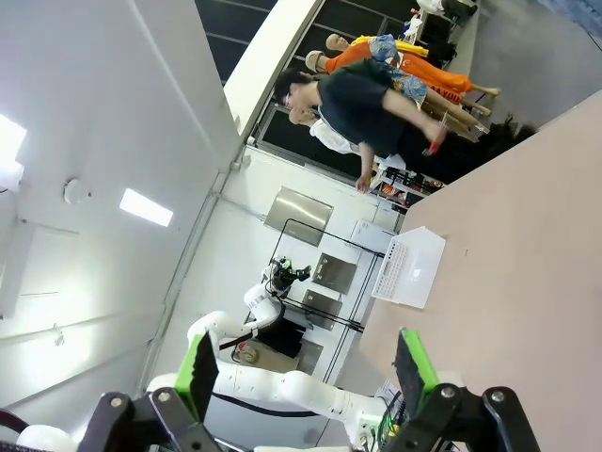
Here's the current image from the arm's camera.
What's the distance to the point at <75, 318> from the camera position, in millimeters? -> About 2050 millimeters
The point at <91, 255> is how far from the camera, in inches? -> About 80.4 inches
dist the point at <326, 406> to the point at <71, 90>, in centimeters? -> About 181.5 centimeters
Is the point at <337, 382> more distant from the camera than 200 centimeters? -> Yes
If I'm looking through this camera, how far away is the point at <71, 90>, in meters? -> About 1.327 meters
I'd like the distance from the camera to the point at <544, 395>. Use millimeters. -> About 327 millimeters
